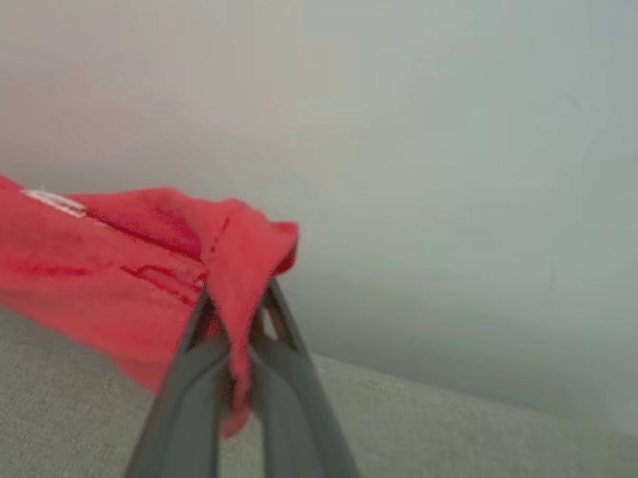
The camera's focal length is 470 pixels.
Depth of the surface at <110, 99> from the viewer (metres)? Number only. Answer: 0.290
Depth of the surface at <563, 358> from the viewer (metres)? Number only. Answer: 0.427
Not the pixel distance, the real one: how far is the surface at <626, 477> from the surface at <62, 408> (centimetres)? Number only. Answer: 27.8
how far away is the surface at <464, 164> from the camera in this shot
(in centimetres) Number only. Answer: 30.5
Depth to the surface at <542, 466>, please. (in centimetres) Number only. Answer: 23.9
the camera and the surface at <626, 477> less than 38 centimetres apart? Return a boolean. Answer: true
